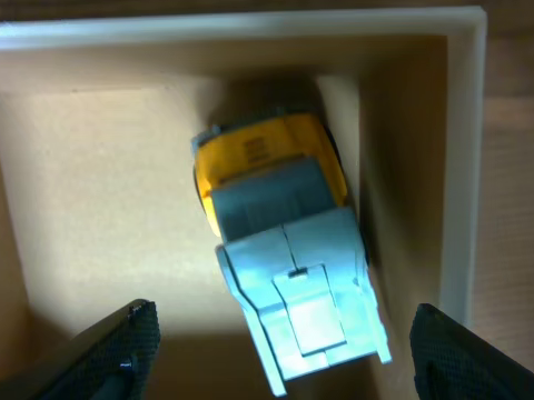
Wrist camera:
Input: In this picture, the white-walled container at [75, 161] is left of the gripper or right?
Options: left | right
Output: left
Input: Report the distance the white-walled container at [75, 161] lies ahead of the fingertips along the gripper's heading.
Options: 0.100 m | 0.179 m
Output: 0.100 m
